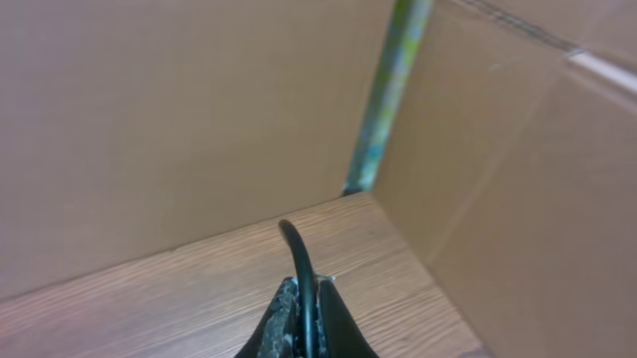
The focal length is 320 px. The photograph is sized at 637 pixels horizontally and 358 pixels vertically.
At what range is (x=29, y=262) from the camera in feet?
1.621

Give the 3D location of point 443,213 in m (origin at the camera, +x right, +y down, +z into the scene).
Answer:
(0.223, 0.063, 0.562)

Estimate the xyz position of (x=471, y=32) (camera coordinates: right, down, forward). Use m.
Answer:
(0.210, -0.196, 0.433)

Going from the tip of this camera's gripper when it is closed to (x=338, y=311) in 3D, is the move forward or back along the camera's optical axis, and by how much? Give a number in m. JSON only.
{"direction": "back", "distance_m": 0.023}

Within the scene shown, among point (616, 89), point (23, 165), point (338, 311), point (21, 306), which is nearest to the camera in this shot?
point (338, 311)

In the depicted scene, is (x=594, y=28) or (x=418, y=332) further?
(x=418, y=332)

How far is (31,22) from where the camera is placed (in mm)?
309

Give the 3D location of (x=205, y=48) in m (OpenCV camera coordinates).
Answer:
(-0.135, -0.159, 0.395)

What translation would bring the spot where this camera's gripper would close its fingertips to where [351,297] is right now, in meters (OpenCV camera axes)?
(0.065, 0.182, 0.486)

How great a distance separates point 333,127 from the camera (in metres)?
0.587

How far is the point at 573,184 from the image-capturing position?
36.0 cm

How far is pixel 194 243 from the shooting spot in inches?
24.70

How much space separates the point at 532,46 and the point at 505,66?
0.038m

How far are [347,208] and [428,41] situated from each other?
37.7cm

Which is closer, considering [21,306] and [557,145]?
[557,145]

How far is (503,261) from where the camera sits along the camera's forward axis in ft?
1.540

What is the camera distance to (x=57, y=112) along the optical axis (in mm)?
372

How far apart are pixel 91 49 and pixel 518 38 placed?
0.484 m

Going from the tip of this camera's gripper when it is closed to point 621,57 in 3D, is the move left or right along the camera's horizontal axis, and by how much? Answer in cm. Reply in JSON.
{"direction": "right", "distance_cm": 28.7}

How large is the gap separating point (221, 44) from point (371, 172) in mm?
443

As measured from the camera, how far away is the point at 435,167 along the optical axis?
554 mm

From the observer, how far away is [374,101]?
1.960ft

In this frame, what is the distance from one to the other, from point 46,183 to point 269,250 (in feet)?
1.199

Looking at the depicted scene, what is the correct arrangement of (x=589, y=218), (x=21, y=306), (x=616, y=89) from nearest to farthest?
(x=616, y=89)
(x=589, y=218)
(x=21, y=306)

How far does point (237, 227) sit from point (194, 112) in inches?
11.31

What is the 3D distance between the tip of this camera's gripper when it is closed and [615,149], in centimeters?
37.8

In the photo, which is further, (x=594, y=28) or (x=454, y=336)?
(x=454, y=336)
